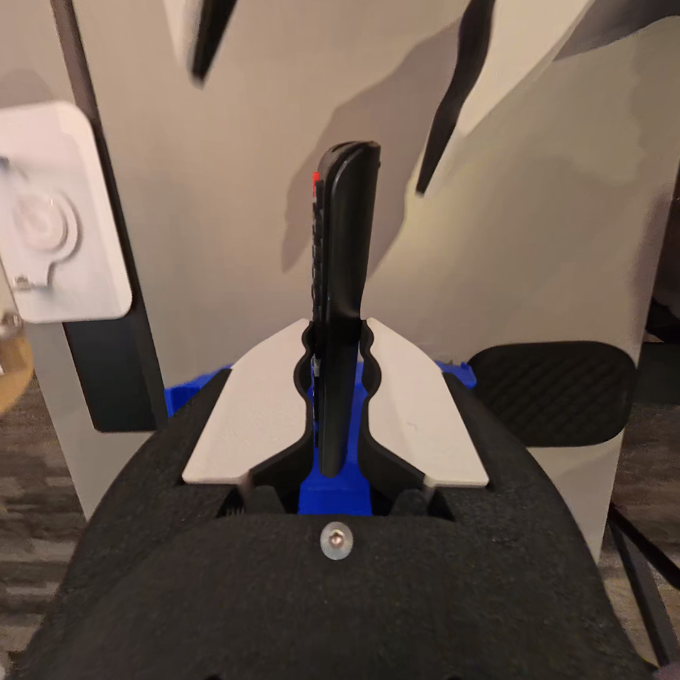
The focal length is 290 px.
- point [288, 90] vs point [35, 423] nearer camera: point [288, 90]
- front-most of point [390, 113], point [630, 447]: point [390, 113]
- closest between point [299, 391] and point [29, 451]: point [299, 391]
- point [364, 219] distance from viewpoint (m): 0.10
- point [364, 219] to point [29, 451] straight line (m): 2.03
